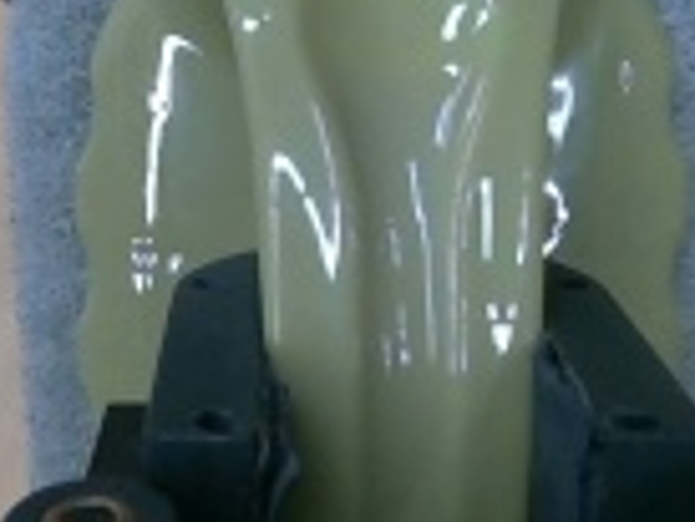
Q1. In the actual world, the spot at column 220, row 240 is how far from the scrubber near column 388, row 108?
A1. About 2.6 centimetres

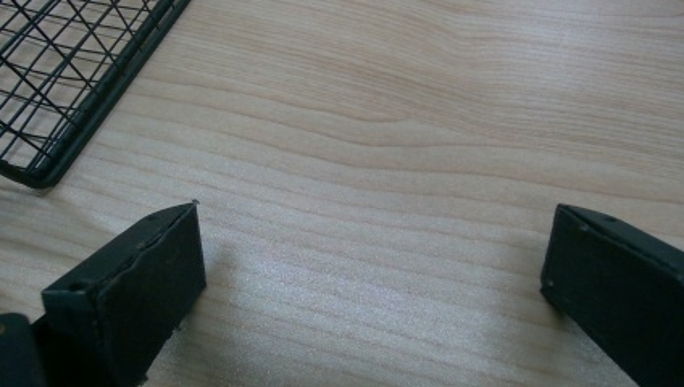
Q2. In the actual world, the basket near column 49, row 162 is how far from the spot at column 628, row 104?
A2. About 19.4 centimetres

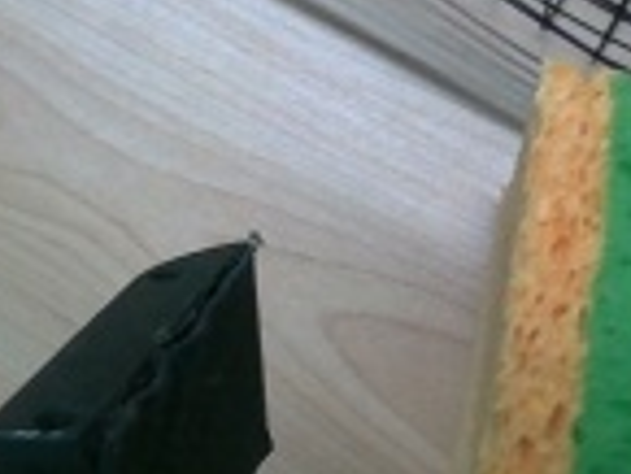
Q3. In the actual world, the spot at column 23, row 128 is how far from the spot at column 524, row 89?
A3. About 10.8 centimetres

